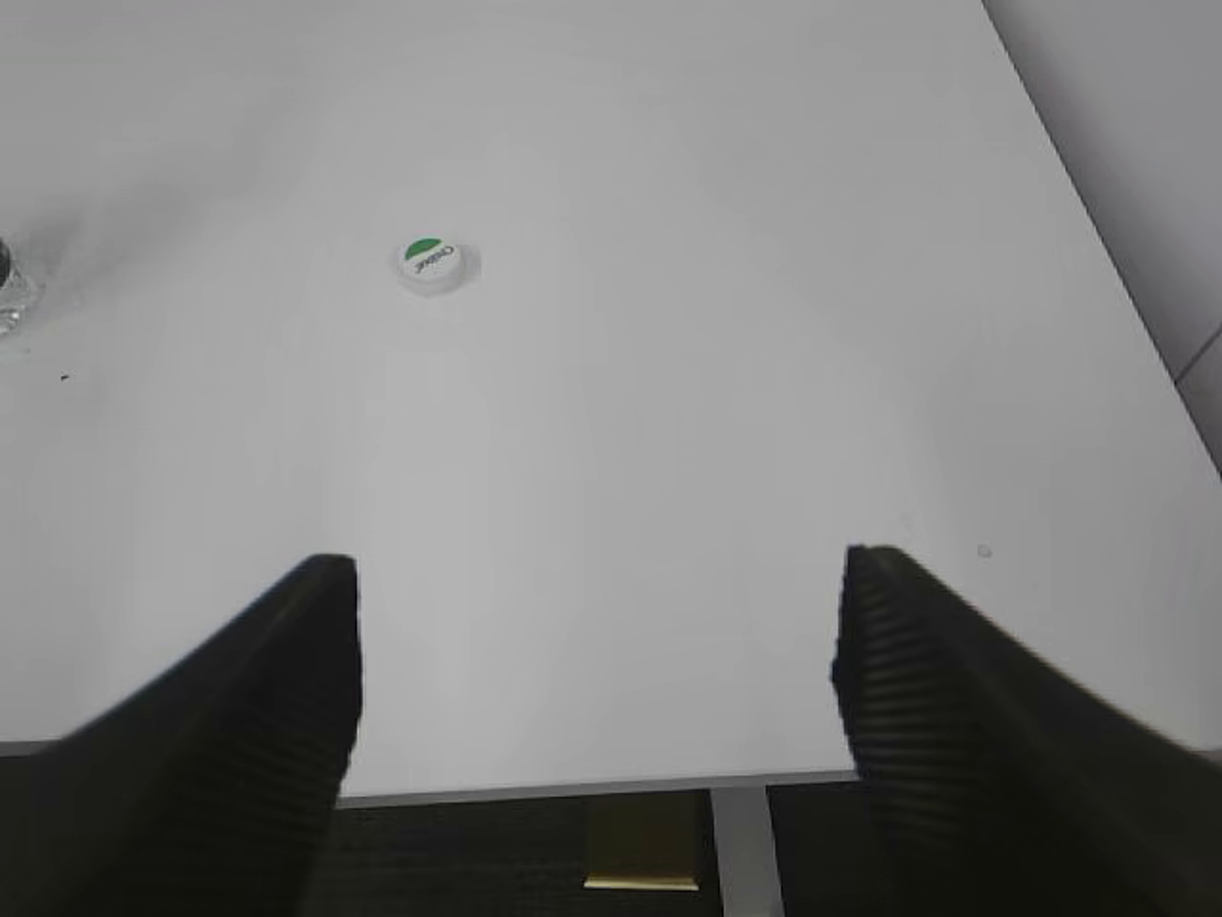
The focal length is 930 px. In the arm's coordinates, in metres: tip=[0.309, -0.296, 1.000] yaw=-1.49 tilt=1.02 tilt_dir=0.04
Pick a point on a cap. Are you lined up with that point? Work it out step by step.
Cap: at (434, 262)
Where the gripper would land if it went straight down: (550, 892)
Offset right in the image ≈ -0.061 m
Offset up in the image ≈ 0.273 m
Image right, in the arm's axes = (cos(yaw), sin(yaw)) = (cos(-1.49), sin(-1.49)) = (0.081, -0.997)
Image up, in the arm's axes = (-sin(yaw), cos(yaw)) = (0.997, 0.081)
Move = offset right · image right + offset up · image up = -0.061 · (0.081, -0.997) + 0.273 · (0.997, 0.081) = (0.267, 0.083) m
Goal = tip + move = (0.309, -0.296) + (0.267, 0.083) = (0.576, -0.213) m
Distance to move = √(0.267² + 0.083²) = 0.280 m
Lined up (within 0.02 m)? 0.280 ≥ 0.02, so no
